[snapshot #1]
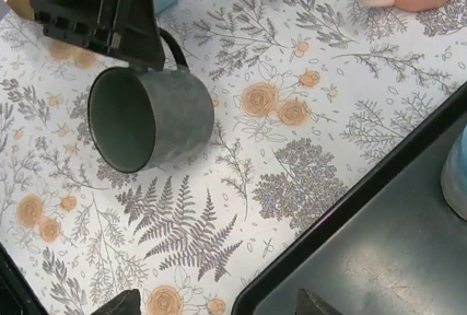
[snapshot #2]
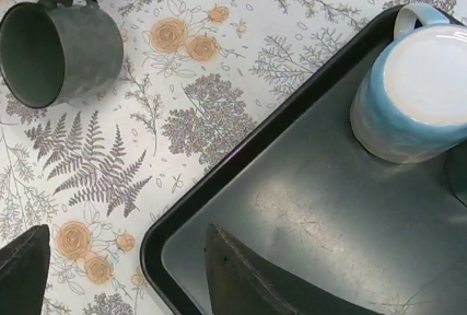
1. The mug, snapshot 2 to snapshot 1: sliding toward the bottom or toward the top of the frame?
Toward the bottom
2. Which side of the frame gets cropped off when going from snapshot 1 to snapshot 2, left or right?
Left
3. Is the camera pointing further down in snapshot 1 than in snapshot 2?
No
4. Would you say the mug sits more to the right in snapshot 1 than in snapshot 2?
Yes
